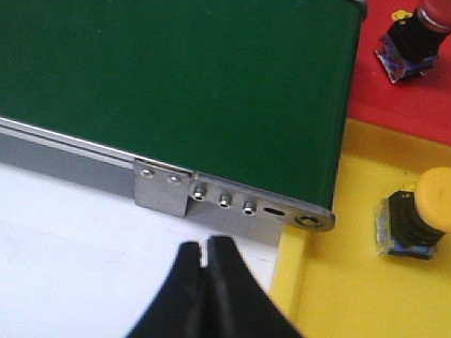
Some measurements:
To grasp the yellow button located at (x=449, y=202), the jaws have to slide right.
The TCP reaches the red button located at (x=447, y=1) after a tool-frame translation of 154 millimetres right, 32 millimetres up and 257 millimetres forward.
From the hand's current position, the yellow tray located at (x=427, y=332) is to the right.
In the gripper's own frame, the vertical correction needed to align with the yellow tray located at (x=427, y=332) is 153 millimetres down.
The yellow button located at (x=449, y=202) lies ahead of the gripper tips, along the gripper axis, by 157 millimetres.
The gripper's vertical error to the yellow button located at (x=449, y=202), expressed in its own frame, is 61 millimetres down.
